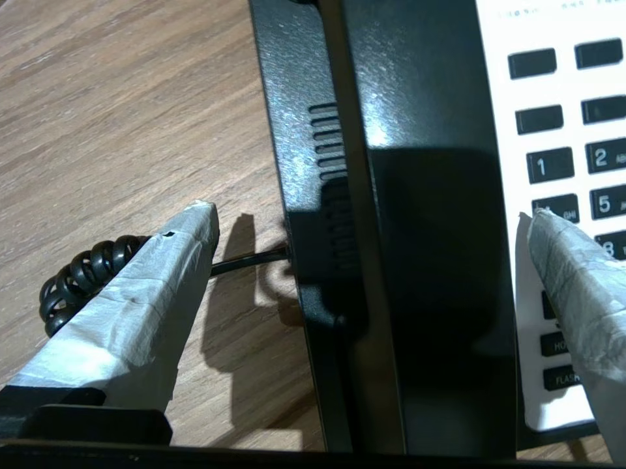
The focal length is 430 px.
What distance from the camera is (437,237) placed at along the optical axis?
11.7cm

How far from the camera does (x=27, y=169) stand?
16.3 cm

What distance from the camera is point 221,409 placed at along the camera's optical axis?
0.170 metres

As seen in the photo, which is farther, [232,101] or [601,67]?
[232,101]

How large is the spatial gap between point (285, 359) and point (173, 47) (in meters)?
0.128

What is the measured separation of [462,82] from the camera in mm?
116

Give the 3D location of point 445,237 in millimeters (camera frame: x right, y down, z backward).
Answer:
(38, 1, -117)

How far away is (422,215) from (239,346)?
3.73 inches

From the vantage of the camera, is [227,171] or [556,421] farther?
[227,171]

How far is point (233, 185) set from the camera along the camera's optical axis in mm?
167

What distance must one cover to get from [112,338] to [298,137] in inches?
2.86

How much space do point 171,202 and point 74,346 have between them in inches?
3.59

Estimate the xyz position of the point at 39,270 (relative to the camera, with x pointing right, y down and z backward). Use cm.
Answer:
(-10.4, 1.4, -16.5)

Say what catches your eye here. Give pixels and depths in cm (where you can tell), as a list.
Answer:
- coiled cord (86, 273)
- phone (607, 131): 12.2 cm
- handset (431, 247): 11.6 cm
- bare worktop (79, 117): 16.3 cm

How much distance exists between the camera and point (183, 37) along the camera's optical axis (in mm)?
162

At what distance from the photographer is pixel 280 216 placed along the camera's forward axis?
0.553ft

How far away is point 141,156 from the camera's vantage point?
16.5cm
